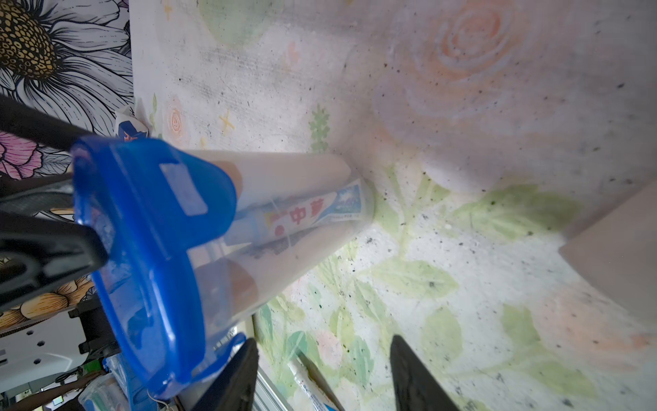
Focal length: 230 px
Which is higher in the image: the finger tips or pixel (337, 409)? The finger tips are higher in the image.
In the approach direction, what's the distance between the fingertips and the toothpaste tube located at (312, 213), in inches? Around 1.9 in to go.
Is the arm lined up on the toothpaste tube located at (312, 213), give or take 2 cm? no
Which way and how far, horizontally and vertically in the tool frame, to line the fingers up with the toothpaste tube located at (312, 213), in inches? It's 0.2 in left and 1.3 in up in the gripper's frame.
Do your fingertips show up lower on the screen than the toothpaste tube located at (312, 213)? Yes.
